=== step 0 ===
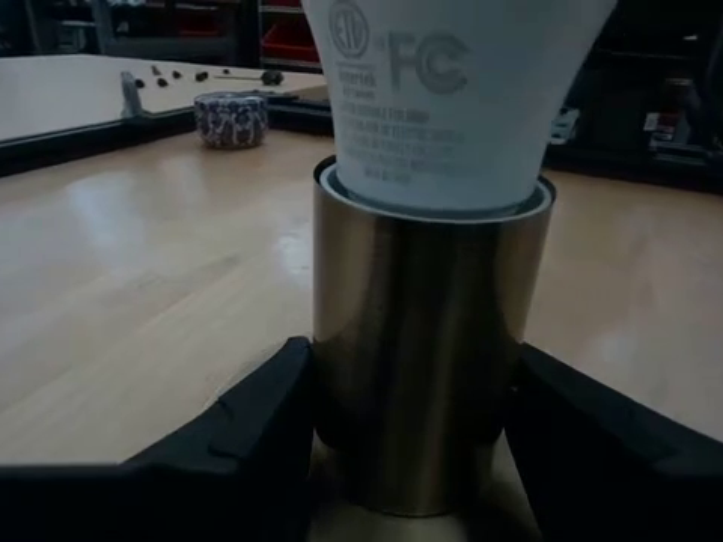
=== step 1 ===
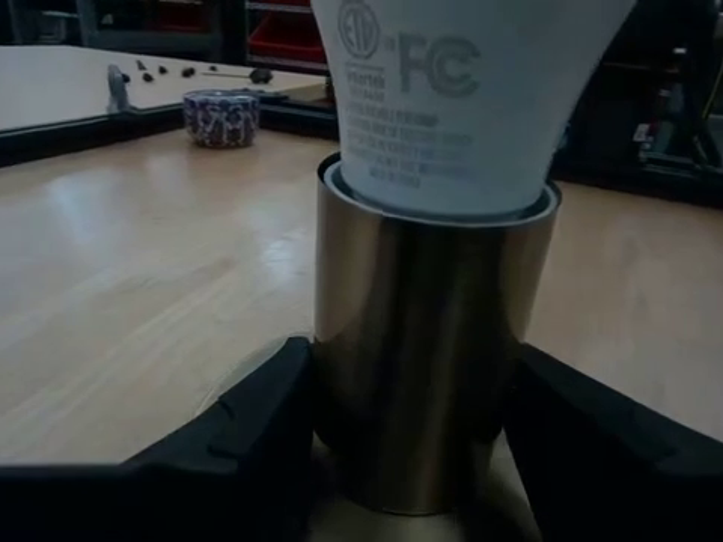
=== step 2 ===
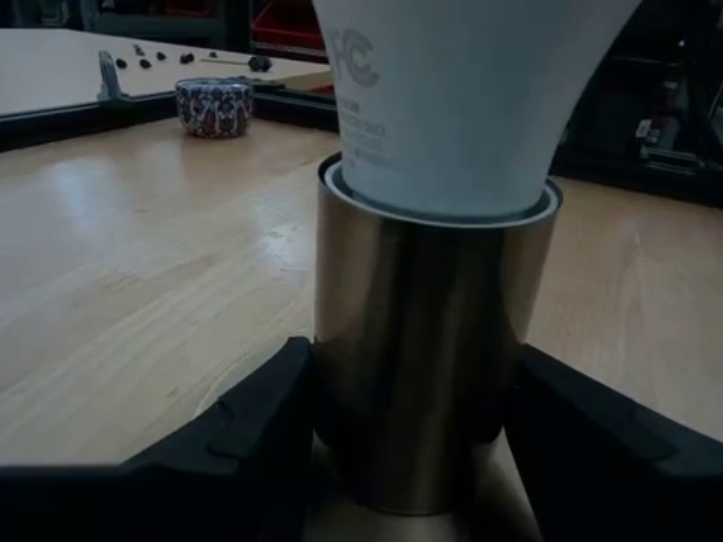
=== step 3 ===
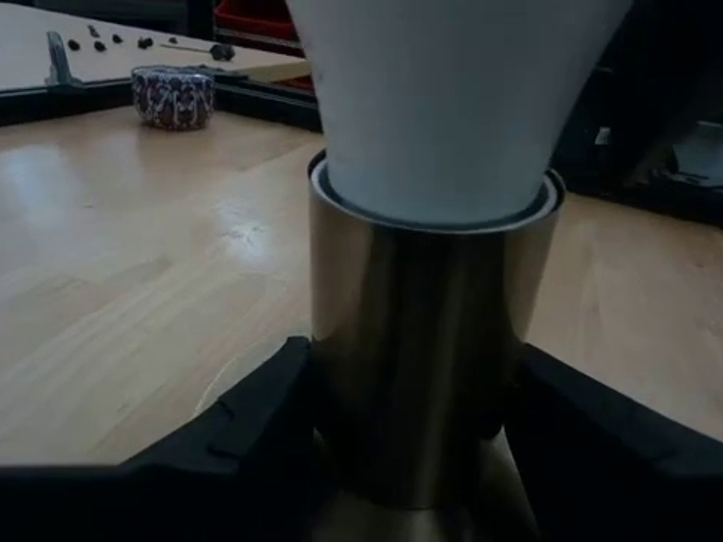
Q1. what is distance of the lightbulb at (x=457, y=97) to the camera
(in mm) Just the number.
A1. 63

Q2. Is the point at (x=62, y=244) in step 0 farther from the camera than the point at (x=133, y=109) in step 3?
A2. no

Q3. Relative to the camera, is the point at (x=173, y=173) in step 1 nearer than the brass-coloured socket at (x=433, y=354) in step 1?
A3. no

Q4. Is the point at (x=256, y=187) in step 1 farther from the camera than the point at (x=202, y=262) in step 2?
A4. yes

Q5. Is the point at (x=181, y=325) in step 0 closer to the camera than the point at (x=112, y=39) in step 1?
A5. yes

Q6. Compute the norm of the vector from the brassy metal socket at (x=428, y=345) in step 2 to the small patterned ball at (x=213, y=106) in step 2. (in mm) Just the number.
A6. 347

